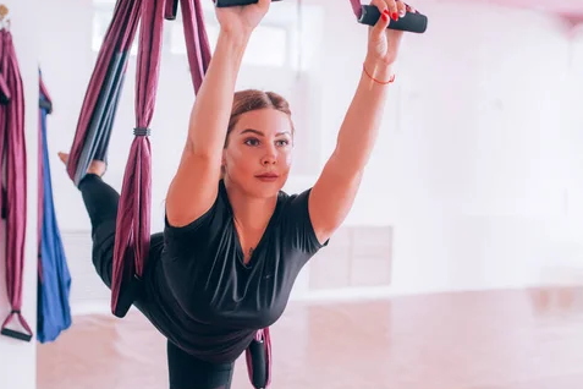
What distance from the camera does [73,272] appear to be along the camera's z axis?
4035 millimetres

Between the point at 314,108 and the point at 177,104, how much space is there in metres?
1.08

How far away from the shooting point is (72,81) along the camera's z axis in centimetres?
386

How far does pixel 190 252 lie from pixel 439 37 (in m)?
4.55

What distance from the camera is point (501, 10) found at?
5.25 m

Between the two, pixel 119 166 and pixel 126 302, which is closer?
pixel 126 302

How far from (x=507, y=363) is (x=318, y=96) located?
2297 mm

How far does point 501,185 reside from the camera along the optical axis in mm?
5392

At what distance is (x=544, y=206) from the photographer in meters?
5.62

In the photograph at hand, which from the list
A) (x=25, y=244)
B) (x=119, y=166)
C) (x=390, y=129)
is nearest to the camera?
(x=25, y=244)

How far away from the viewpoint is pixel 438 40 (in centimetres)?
502

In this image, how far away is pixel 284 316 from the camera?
4.30m

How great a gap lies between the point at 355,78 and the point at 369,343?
81.0 inches

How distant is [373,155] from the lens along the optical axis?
490cm

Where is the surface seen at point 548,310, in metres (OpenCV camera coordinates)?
(2.11, 0.95, 4.98)

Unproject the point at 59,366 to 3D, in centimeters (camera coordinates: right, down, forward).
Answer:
(-121, 89, 316)

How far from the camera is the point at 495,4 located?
520cm

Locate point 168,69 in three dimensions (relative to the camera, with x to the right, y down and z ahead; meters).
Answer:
(-0.82, -0.84, 4.02)

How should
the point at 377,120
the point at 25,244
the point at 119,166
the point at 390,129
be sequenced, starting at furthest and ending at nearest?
the point at 390,129 → the point at 119,166 → the point at 25,244 → the point at 377,120

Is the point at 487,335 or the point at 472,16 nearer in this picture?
the point at 487,335

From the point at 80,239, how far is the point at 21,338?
7.55 ft

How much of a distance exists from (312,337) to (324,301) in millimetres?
906

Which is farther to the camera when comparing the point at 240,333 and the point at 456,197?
the point at 456,197
